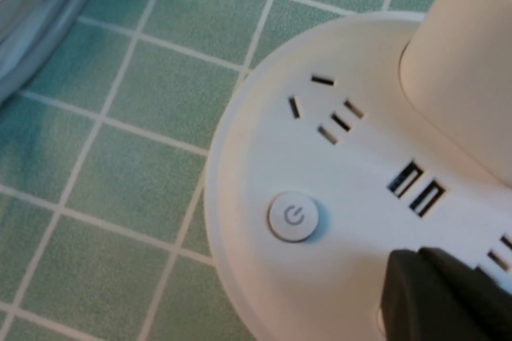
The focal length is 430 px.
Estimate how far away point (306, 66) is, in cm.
14.5
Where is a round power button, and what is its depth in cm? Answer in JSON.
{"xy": [294, 210], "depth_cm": 13.1}
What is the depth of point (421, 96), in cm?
13.1
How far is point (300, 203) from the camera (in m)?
0.131
